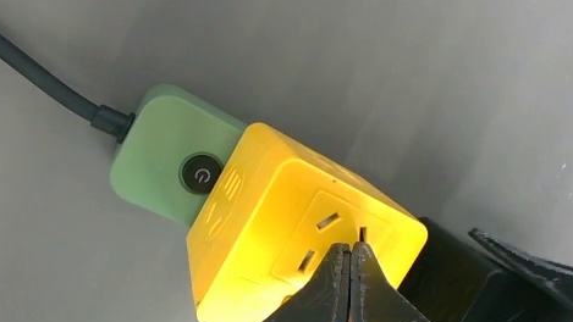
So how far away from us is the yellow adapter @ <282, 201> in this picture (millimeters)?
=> 140
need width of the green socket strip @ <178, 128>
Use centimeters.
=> 3.7
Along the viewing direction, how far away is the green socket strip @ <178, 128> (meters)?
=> 0.186
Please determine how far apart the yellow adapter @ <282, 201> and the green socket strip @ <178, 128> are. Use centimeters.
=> 7.1
